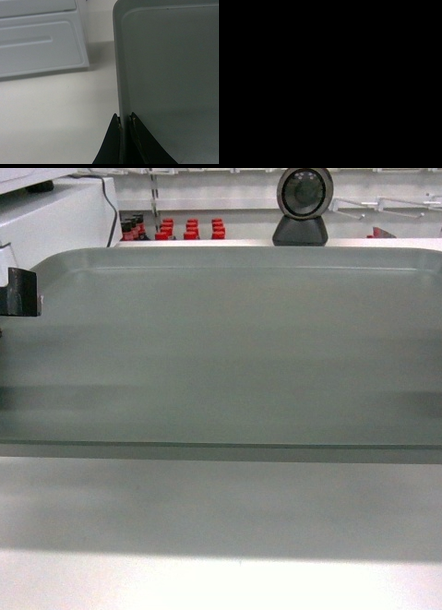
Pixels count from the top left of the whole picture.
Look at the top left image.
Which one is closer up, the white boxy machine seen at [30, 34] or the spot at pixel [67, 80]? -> The nearer one is the white boxy machine seen at [30, 34].
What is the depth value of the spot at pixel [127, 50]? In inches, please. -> It's roughly 5.6 in from the lens.
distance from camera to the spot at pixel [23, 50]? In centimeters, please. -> Roughly 19.8 cm.
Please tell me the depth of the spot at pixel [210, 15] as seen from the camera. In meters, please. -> Roughly 0.162 m.
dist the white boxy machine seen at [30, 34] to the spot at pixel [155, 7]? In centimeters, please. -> It comes to 14.8 cm.
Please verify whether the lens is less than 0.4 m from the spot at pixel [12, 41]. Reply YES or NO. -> YES
